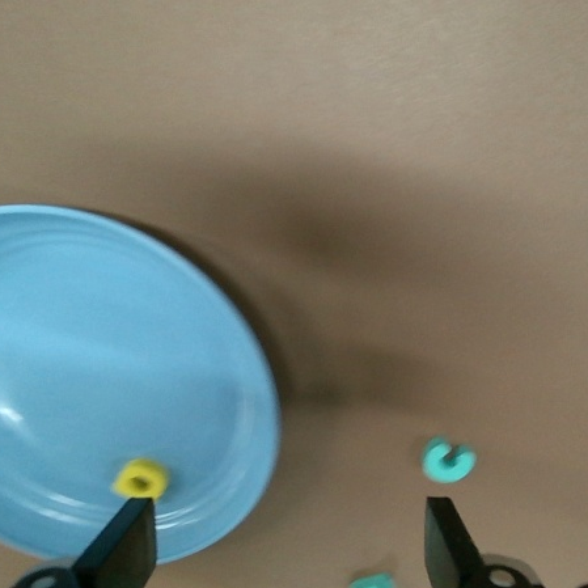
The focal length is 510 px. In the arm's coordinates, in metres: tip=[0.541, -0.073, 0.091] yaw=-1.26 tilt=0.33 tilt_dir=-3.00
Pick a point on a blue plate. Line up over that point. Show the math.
Blue plate: at (70, 350)
Spot straight below the gripper: (312, 364)
Offset right in the picture ≈ -0.122 m
Offset up in the picture ≈ 0.010 m
Picture right, in the arm's axes = (cos(yaw), sin(yaw)) = (cos(-1.26), sin(-1.26)) = (0.306, -0.952)
Picture up, in the arm's axes = (-sin(yaw), cos(yaw)) = (0.952, 0.306)
Move = offset right * picture right + offset up * picture up = -0.122 * (0.306, -0.952) + 0.010 * (0.952, 0.306) = (-0.028, 0.119) m
Target = tip + move = (0.541, -0.073) + (-0.028, 0.119) = (0.513, 0.046) m
Length of the move = sqrt((-0.028)^2 + 0.119^2) = 0.122 m
Lined up to begin with (within 0.02 m)? 0.122 >= 0.02, so no
